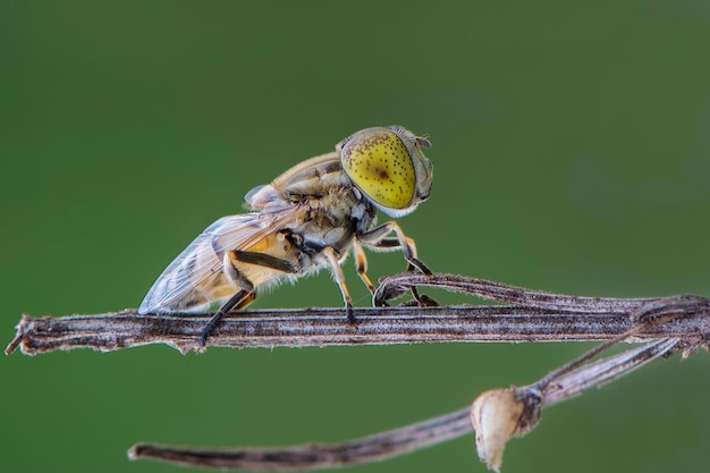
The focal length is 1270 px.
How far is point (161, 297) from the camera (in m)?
0.038
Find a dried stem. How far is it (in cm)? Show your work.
Pixel: (391, 439)
Opposite edges: (133, 457), (677, 348)
Apparent size = sqrt((677 - 133)**2 + (457 - 348)**2) = 555 px
Real size ~ 1.6 cm
Distance from the camera = focal length * real size / apparent size = 1270 * 1.6 / 555 = 3.7 cm
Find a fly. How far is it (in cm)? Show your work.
Pixel: (302, 226)
Opposite edges: (141, 314), (427, 160)
Apparent size = sqrt((427 - 141)**2 + (314 - 160)**2) = 325 px
Real size ~ 1.0 cm
Distance from the camera = focal length * real size / apparent size = 1270 * 1.0 / 325 = 3.9 cm
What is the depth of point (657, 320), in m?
0.032
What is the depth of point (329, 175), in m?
0.042
